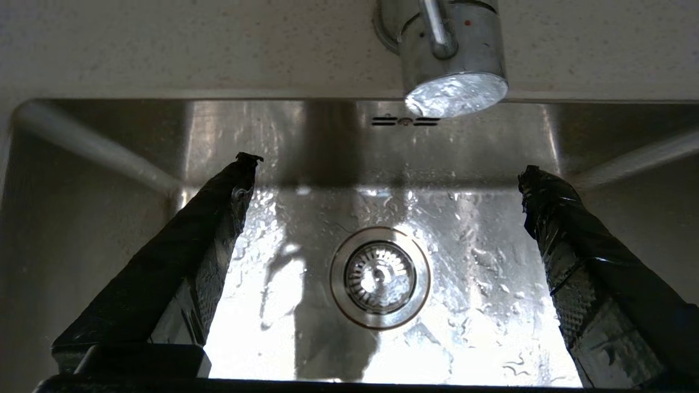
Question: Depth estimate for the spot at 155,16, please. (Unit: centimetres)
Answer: 23 centimetres.

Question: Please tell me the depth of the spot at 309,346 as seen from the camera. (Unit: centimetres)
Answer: 39 centimetres.

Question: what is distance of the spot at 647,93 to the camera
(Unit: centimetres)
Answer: 24 centimetres.

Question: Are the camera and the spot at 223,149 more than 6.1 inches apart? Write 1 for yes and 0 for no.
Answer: 1

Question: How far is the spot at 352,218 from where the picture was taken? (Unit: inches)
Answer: 16 inches.

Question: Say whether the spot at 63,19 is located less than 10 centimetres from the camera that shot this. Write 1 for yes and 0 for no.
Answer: 0

